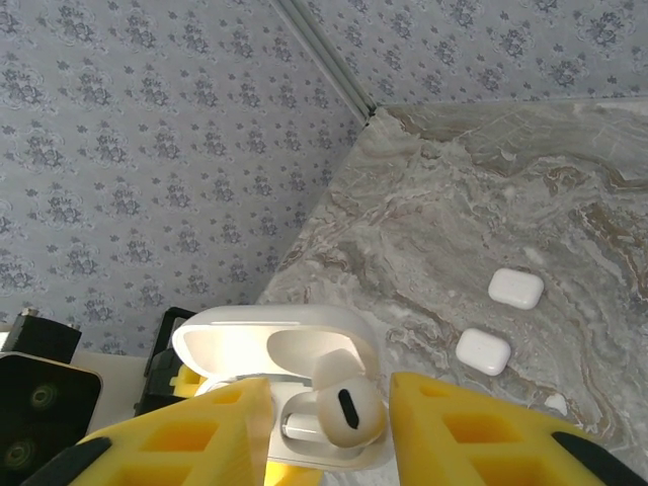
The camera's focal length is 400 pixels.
> I'm checking: the point at <586, 161> further than 110 cm from the camera?
no
> Give a pixel on the white earbud, and its distance along the optical axis in cm. If something is missing from the image, reply 'N/A'.
<349, 410>, 8.4 cm
> How far is it from the point at <115, 274> over to the point at <90, 48>?
34.7 cm
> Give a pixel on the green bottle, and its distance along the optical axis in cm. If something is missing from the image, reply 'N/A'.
N/A
